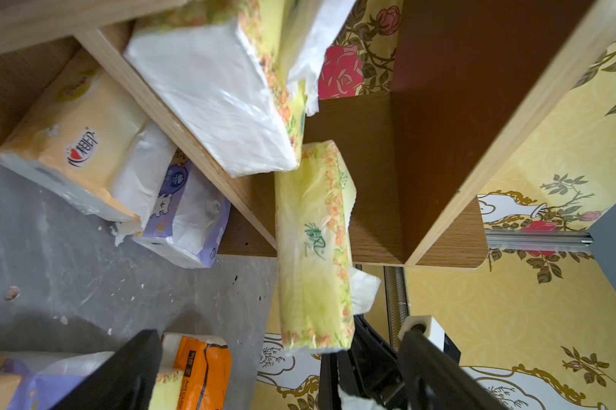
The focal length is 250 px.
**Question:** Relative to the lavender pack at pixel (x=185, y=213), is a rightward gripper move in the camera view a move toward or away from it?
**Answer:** away from

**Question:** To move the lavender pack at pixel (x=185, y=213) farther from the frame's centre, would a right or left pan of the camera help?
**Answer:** right

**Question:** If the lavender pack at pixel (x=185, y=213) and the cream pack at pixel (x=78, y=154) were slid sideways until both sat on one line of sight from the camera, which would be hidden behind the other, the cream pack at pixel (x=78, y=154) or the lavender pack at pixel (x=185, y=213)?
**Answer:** the lavender pack

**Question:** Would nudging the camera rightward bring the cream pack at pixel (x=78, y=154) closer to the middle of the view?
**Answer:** no

